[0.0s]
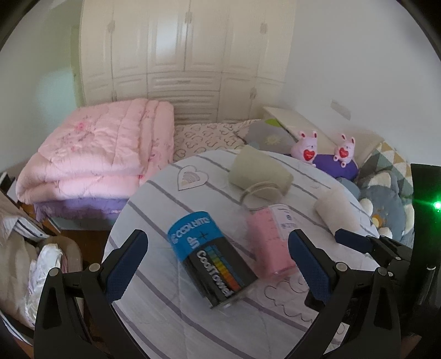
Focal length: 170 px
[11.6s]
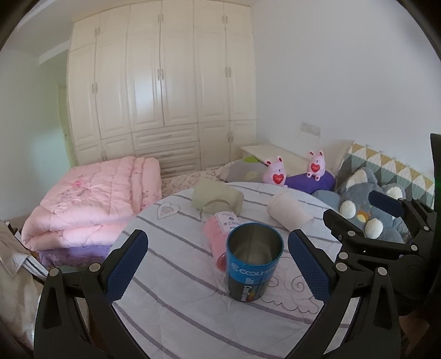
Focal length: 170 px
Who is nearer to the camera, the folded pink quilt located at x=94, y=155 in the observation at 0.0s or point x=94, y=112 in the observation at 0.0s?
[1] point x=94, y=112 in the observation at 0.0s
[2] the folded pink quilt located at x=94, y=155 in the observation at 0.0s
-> [2] the folded pink quilt located at x=94, y=155 in the observation at 0.0s
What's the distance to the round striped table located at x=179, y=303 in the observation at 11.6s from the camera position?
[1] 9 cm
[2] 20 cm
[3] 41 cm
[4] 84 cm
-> [2] 20 cm
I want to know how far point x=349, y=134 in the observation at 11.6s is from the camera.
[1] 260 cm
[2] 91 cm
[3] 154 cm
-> [2] 91 cm
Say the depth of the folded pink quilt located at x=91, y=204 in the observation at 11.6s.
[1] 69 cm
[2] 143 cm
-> [1] 69 cm
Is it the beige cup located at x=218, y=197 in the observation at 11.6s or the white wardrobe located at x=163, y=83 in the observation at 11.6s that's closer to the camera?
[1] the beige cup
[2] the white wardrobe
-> [1] the beige cup
